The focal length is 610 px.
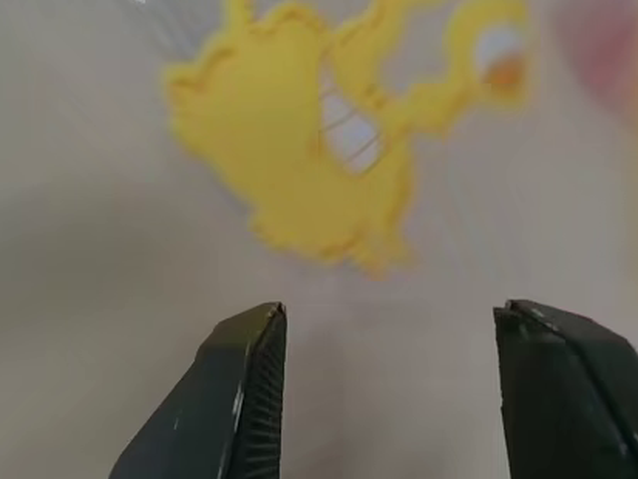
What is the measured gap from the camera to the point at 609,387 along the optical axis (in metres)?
0.065

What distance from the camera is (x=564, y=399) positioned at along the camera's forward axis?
0.069 metres

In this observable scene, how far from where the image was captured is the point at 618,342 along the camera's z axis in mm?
72

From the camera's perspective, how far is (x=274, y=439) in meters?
0.080

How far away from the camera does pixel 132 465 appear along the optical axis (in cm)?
6.1

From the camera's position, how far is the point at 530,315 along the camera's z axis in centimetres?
8.3

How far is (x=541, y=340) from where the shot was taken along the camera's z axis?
0.252ft

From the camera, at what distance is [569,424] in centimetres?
6.7
